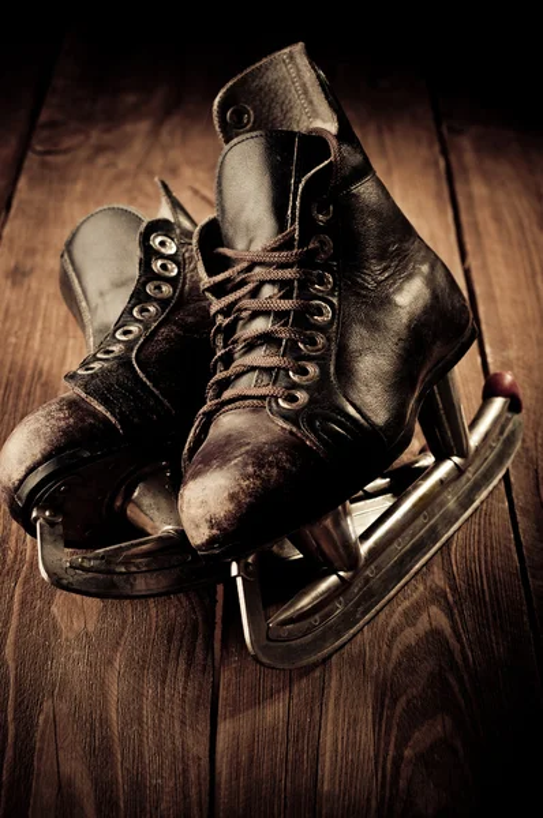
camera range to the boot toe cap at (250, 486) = 54.8 centimetres
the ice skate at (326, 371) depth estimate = 58.5 centimetres
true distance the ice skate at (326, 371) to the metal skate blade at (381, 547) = 9.3 centimetres
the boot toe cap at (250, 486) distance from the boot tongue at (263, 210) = 13.2 centimetres
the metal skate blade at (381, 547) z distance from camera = 62.6 centimetres
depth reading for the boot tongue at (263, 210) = 60.6 centimetres
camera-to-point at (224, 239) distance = 62.8 centimetres
